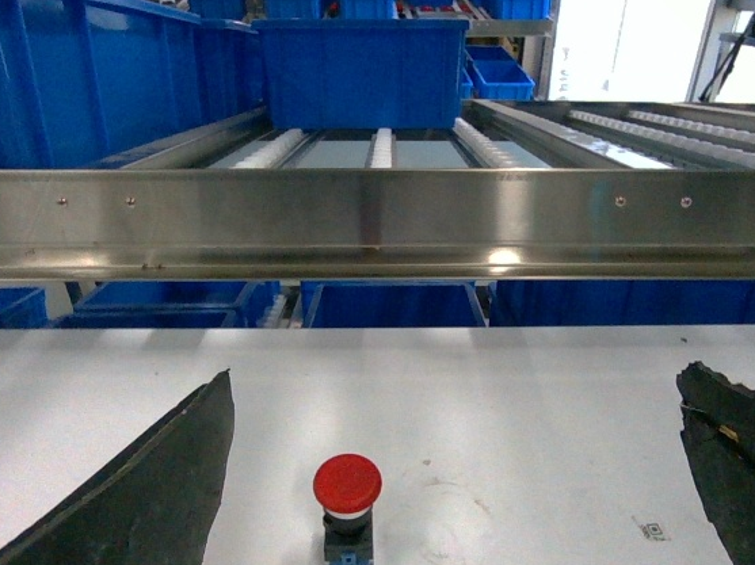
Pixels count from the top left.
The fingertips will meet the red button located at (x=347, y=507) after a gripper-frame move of 0.039 m left, 0.182 m down and 0.115 m forward.
